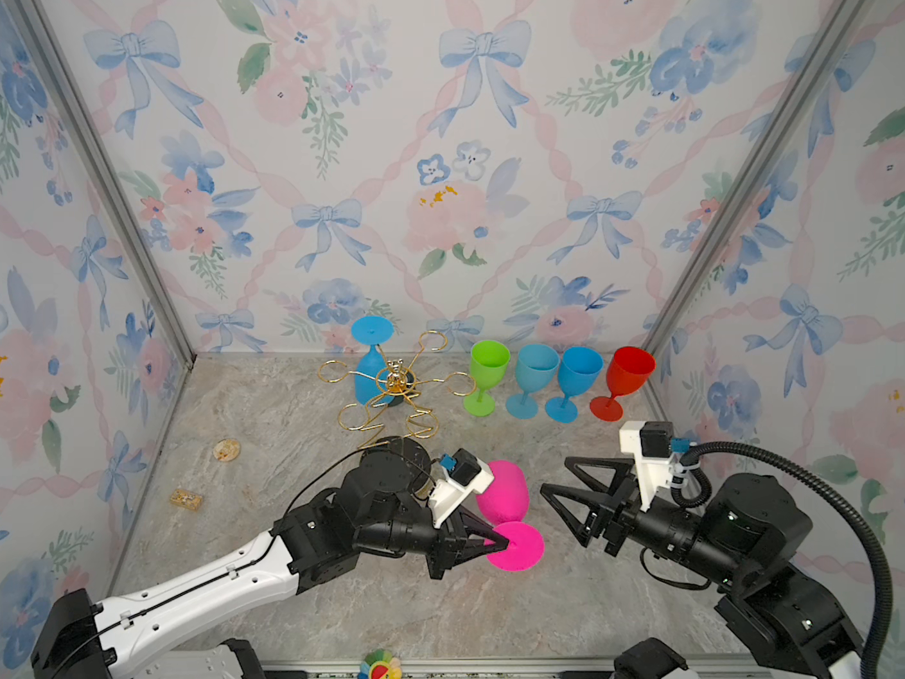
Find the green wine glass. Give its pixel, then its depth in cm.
(489, 361), 100.6 cm
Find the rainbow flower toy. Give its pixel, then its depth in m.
(379, 674), 0.770 m
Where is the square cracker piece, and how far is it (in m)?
(193, 502), 0.959 m
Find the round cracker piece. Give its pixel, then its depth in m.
(225, 450), 1.045 m
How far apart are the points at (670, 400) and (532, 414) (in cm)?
36.3
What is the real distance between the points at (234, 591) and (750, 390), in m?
0.982
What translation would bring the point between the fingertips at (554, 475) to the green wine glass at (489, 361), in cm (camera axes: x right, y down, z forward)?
0.5, -17.9, 41.1
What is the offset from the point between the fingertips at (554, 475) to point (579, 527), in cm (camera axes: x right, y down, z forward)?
1.0, 5.2, -5.1
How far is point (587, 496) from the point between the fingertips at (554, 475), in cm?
7.5
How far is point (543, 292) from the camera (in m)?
1.127
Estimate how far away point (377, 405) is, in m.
0.824
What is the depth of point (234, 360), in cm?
122.7
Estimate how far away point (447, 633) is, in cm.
82.2
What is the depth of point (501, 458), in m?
1.052
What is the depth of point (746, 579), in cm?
44.8
